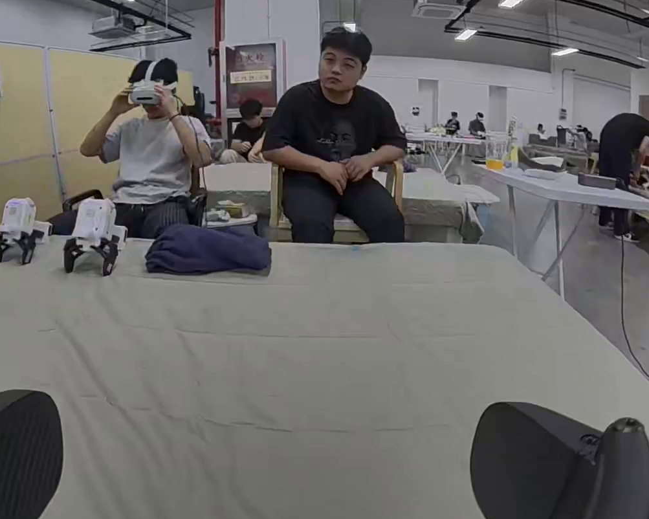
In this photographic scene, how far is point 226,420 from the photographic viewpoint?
44.6 cm

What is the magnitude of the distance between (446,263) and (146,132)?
1.25m

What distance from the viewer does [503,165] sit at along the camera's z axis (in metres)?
1.18

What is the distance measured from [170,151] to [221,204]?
545 millimetres

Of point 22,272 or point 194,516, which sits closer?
point 194,516

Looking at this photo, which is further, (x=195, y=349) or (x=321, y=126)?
(x=321, y=126)

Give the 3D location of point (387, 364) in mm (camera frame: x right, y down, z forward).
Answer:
(105, 169, 582)

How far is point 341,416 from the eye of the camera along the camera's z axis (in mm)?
471

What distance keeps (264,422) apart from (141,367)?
8.87 inches

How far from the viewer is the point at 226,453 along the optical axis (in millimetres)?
394

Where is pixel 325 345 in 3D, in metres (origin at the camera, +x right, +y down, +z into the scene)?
(0.003, 0.148, 0.626)

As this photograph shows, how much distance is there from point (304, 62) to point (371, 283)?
358.6 cm

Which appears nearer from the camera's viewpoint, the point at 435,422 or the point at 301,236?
the point at 435,422

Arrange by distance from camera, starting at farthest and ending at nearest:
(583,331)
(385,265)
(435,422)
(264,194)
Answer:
(264,194) → (385,265) → (583,331) → (435,422)

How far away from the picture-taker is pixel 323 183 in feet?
4.88

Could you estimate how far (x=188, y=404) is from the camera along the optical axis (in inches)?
18.23

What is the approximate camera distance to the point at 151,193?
134.7 cm

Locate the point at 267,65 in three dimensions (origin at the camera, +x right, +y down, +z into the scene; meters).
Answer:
(-0.549, -2.025, 3.443)

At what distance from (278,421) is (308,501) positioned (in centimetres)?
12.8

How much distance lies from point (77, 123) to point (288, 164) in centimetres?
154.4

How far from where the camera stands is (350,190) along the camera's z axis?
148.7cm

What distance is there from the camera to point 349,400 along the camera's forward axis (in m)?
0.50

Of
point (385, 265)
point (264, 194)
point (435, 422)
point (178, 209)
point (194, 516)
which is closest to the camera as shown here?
point (194, 516)
